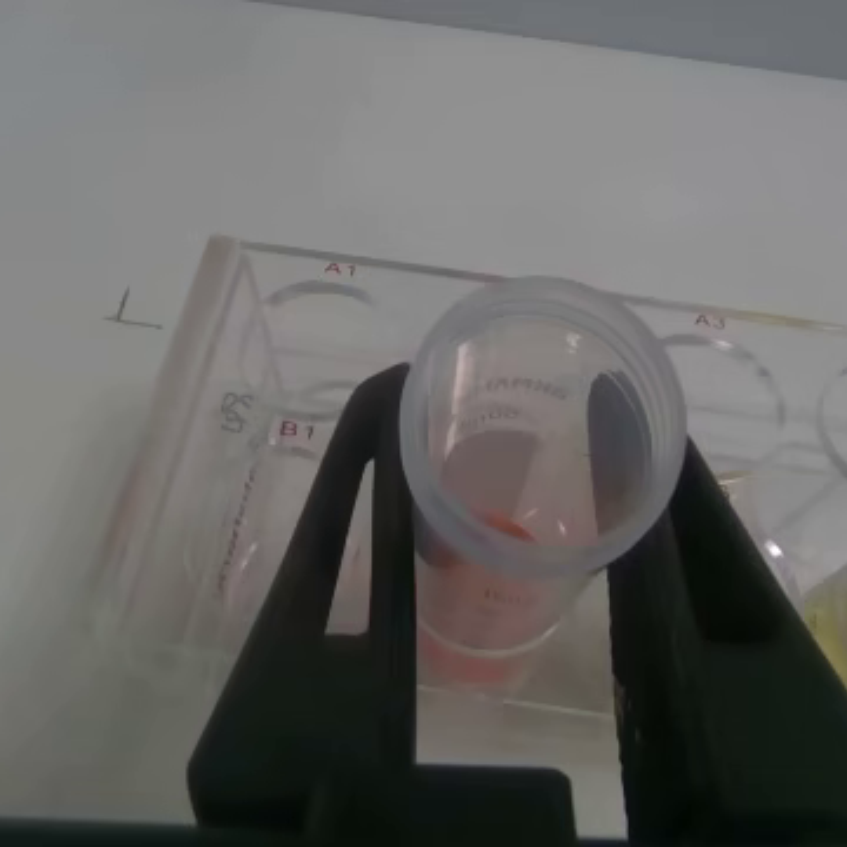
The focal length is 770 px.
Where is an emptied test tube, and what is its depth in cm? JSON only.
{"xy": [544, 391], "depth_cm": 11.3}
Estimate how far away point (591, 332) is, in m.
0.101
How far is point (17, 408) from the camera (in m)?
0.219
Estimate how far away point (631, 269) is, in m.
0.250
